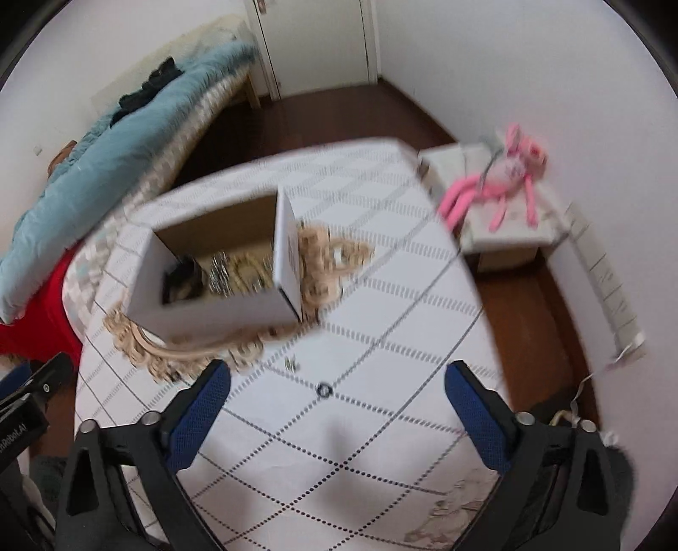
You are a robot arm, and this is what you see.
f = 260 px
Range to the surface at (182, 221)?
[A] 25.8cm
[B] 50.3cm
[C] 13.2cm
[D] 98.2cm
[A]
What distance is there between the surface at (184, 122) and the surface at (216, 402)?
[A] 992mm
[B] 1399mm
[A]
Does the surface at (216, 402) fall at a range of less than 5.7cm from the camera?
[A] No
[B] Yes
[A]
